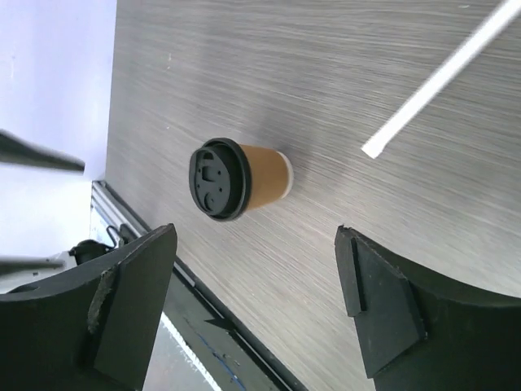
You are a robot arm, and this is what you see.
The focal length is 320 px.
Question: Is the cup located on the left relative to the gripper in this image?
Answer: Yes

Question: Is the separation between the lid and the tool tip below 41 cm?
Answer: Yes

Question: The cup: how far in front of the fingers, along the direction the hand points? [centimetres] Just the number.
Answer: 12.9

